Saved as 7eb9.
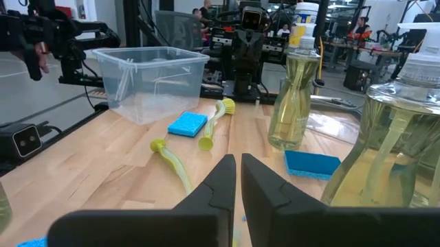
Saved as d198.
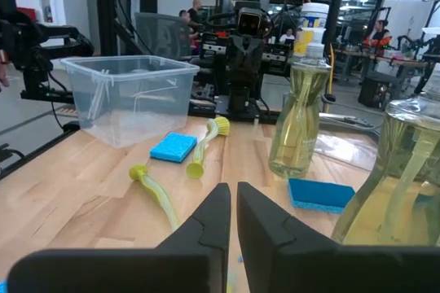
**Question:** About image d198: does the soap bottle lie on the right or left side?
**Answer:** Right

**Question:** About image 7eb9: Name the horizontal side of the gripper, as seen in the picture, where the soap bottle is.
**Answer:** Right

